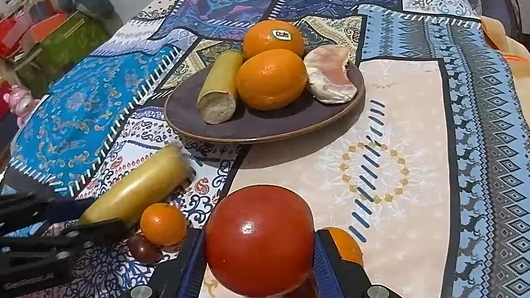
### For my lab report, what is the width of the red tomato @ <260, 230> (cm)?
That'd be about 4.2 cm.

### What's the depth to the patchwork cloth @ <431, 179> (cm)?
Close to 18.8 cm.

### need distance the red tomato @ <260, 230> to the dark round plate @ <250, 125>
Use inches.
It comes to 6.4 in.

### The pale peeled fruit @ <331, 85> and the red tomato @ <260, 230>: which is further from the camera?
That would be the pale peeled fruit.

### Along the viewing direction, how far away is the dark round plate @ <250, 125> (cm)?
The depth is 25.4 cm.

